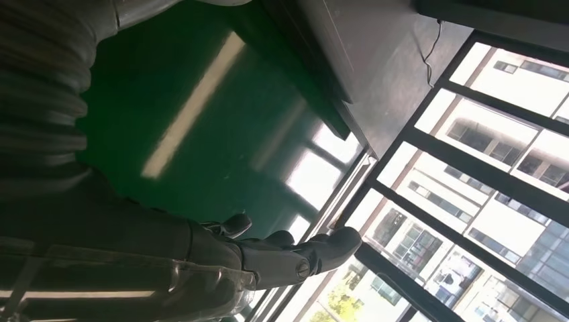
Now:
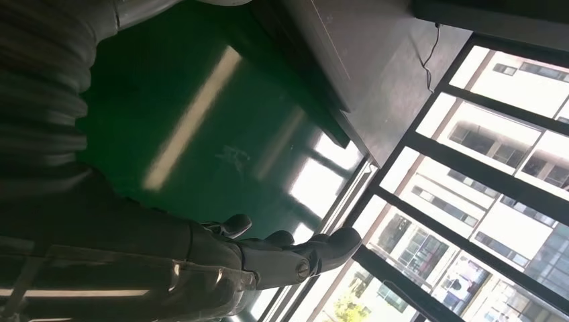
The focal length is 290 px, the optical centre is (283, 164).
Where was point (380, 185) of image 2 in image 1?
[378, 179]
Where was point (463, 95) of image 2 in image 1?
[463, 92]
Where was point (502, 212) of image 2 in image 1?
[497, 209]
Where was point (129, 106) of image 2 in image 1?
[130, 93]
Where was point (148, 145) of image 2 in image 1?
[148, 133]
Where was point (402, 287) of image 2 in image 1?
[397, 280]
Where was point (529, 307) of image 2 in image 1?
[518, 302]
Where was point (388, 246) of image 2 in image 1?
[383, 240]
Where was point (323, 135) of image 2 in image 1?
[323, 127]
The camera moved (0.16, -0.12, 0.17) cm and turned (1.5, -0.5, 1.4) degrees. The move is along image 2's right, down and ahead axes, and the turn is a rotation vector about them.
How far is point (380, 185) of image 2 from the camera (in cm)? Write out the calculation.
Same point in image 1: (378, 179)
Lens distortion: small
Without the rotation = (378, 179) rotated by (-1.5, 0.5, -1.4) degrees = (381, 184)
Disparity in x = 381 - 380 = 1 px, too small to triangulate
Depth ≈ 215.0 cm
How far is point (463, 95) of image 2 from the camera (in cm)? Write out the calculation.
Same point in image 1: (463, 92)
Lens distortion: small
Without the rotation = (463, 92) rotated by (-1.5, 0.5, -1.4) degrees = (464, 95)
Disparity in x = 464 - 463 = 1 px, too small to triangulate
Depth ≈ 201.1 cm
